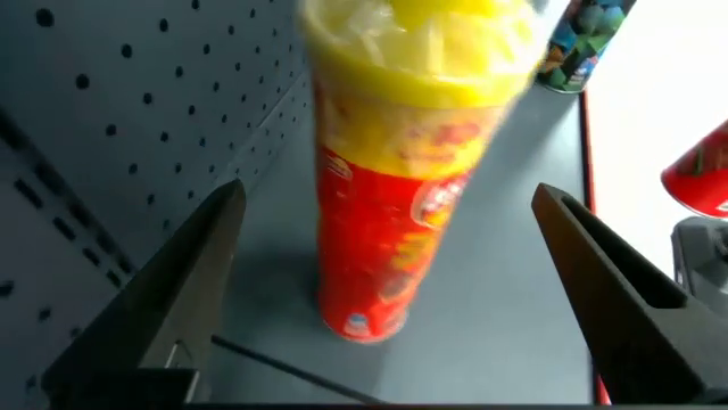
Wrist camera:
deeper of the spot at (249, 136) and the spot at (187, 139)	the spot at (249, 136)
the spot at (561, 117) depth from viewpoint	0.425 metres
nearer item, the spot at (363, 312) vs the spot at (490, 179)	the spot at (363, 312)
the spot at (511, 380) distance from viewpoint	0.250 metres
